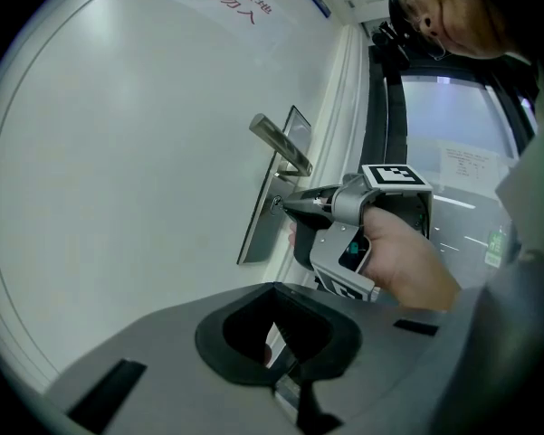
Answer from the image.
(1) Can you tell if the lock plate near <266, 214> is closer to the camera than the spot at <233, 108>? Yes or no?
Solution: No
(2) Need depth of the spot at <299, 219> from the camera. Round it.
Solution: 19cm
(3) Which is the more distant of the spot at <198, 140> and the spot at <232, 154>?
Solution: The spot at <232, 154>
(4) Estimate the camera's range to the spot at <373, 159>. Round it.
Solution: 48cm
(5) Say whether the spot at <250, 187> is located less than 10cm from the camera that shot this. Yes or no?
Solution: No
(6) Length of the straight line joining the spot at <232, 154> and the lock plate near <266, 214>? Round it.
Solution: 12cm
(7) Work out how far the spot at <198, 140> is from the spot at <203, 246>. Round it.
Solution: 15cm
